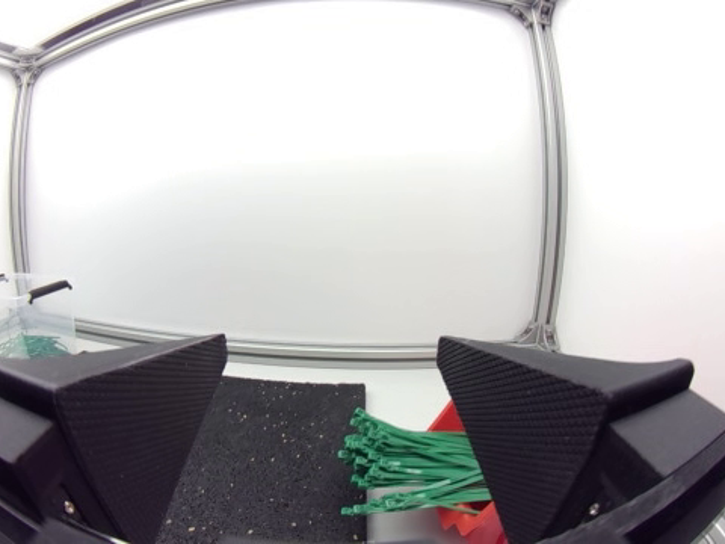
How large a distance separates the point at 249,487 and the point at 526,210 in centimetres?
65.8

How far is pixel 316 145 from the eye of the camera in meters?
0.60

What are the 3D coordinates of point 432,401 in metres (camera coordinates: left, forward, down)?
(-0.117, 0.529, 0.212)

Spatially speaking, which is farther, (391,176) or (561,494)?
(391,176)

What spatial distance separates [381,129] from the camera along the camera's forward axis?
59.8 cm

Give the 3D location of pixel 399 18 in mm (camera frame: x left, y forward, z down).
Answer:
(-85, 548, -502)

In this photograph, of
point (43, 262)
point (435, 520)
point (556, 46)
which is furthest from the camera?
point (43, 262)

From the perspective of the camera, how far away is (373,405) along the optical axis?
1.700ft

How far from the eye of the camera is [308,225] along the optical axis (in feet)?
2.08

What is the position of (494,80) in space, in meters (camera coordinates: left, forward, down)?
(-0.273, 0.576, -0.377)

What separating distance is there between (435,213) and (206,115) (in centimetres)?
49.4

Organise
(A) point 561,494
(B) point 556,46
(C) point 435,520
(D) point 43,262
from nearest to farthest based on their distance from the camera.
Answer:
1. (A) point 561,494
2. (C) point 435,520
3. (B) point 556,46
4. (D) point 43,262

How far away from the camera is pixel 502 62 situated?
56.7cm

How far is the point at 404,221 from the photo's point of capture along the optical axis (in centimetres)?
63.4

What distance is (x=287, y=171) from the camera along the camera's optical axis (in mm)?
612

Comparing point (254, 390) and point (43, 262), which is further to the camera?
point (43, 262)

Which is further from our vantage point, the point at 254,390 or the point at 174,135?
the point at 174,135

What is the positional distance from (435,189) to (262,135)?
0.34m

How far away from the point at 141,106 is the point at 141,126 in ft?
0.15

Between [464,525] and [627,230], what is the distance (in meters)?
0.46

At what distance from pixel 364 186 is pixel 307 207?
0.373ft

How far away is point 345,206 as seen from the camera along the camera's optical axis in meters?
0.63

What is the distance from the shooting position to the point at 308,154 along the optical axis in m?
0.61
